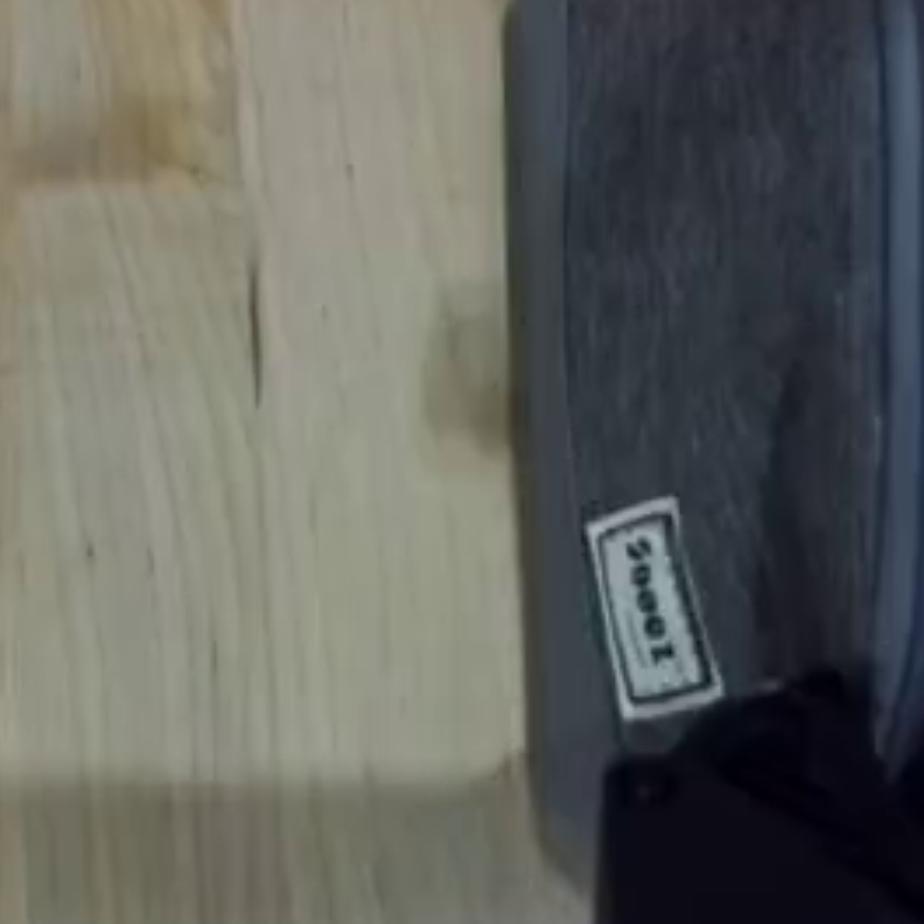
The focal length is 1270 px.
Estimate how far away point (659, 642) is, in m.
0.230
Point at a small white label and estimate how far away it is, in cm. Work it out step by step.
Pixel: (652, 607)
Edge pixels: (623, 510), (673, 710)
Apparent span = √((673 − 623)² + (710 − 510)²) = 206 px
Physical span ≈ 3.8 cm
Depth = focal length × physical span / apparent span = 1270 × 3.8 / 206 = 23.4 cm
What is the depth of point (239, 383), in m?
0.261
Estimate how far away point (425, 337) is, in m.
0.274
